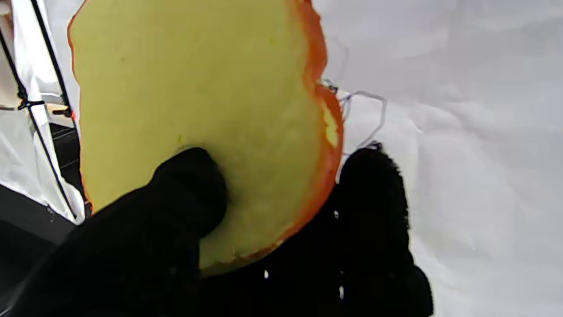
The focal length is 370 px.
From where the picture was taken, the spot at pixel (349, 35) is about 73.1 cm away.
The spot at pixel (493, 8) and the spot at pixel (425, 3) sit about 9.7 cm from each other.
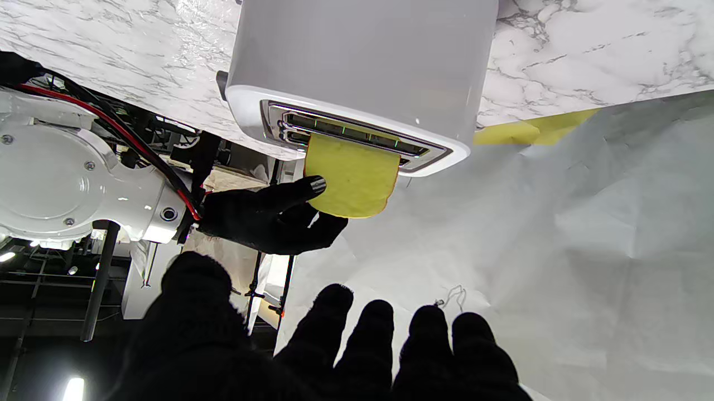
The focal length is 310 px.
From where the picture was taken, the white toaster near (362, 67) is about 23.0 cm away.
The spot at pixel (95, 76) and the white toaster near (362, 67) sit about 73.5 cm from each other.
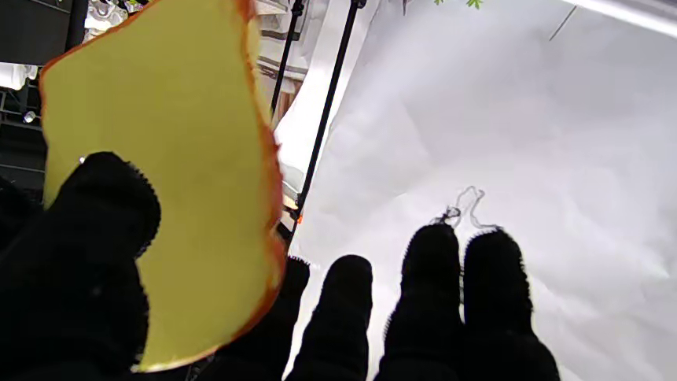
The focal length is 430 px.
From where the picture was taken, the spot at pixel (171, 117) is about 14.7 cm away.
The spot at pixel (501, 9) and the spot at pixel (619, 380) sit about 60.9 cm from each other.
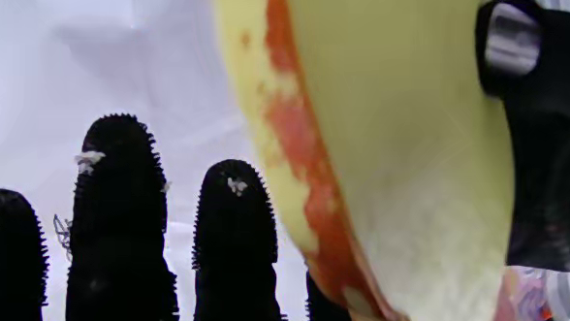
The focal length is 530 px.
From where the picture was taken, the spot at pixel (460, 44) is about 11.3 cm away.
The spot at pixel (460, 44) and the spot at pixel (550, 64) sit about 2.8 cm from each other.
